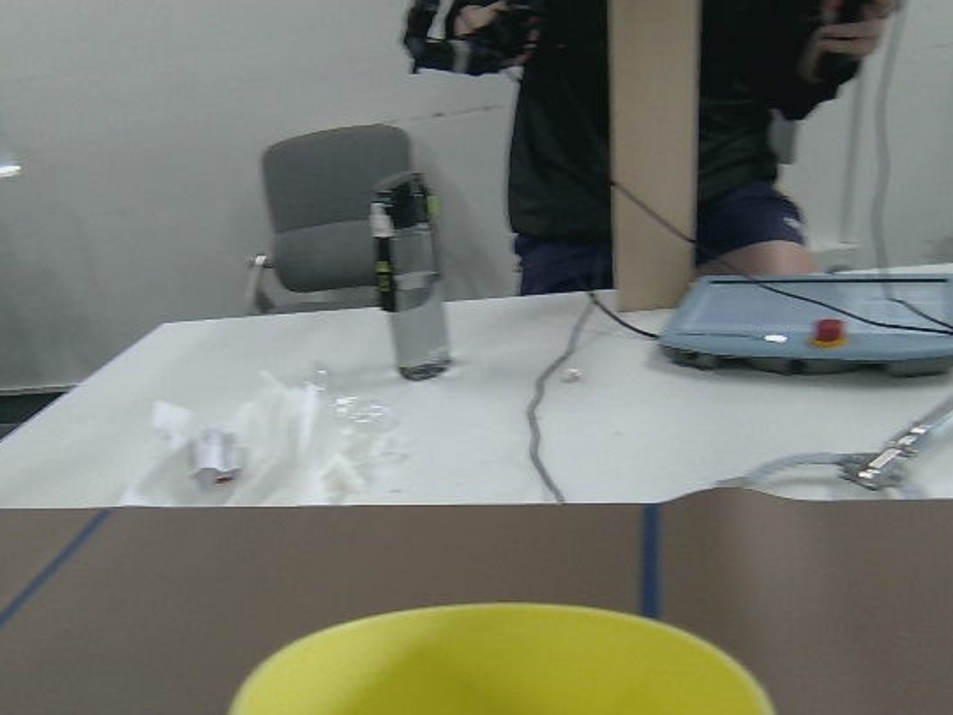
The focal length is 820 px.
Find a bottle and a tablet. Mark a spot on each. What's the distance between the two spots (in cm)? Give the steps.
Bottle: at (419, 285), depth: about 96.5 cm
Tablet: at (825, 325), depth: about 84.6 cm
Difference across the image: about 42.4 cm
Depth difference = 96.5 - 84.6 = 11.9 cm
Distance = sqrt(difference across the image^2 + depth difference^2) = sqrt(42.4^2 + 11.9^2) = 44.0 cm
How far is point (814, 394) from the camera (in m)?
0.830
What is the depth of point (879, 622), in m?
0.409
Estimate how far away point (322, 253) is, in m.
2.394
